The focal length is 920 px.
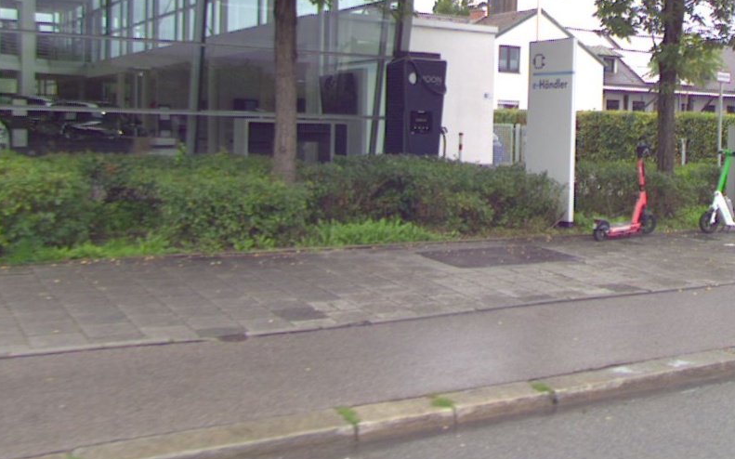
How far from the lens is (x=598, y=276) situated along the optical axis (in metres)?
9.04

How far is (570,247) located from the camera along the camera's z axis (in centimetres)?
1069

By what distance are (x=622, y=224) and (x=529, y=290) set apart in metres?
3.85

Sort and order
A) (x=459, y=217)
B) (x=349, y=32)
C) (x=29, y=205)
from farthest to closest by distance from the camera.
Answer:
(x=349, y=32) → (x=459, y=217) → (x=29, y=205)

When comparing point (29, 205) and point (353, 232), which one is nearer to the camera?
point (29, 205)

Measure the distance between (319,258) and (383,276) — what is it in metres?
1.06

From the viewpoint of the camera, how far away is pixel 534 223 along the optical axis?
39.4ft

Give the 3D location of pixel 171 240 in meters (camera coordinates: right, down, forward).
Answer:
(-1.98, 0.09, 9.77)

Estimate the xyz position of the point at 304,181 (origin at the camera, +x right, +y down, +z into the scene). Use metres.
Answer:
(-0.77, -0.59, 11.81)

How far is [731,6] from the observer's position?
42.5 ft

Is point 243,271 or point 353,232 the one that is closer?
point 243,271

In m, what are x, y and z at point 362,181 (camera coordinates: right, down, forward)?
(-0.04, -0.66, 13.03)

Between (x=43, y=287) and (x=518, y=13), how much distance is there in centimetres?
4285

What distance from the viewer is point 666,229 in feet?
40.5

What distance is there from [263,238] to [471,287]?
8.68 feet

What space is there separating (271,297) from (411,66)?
29.0ft

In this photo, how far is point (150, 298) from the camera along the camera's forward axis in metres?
7.54

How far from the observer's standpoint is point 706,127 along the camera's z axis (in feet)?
80.9

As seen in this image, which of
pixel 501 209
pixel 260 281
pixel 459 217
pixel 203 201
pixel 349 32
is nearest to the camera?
pixel 260 281

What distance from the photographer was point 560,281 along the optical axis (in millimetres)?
8695

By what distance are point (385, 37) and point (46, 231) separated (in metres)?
9.18

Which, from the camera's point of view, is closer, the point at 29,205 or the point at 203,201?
the point at 29,205

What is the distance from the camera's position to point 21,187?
9030 millimetres
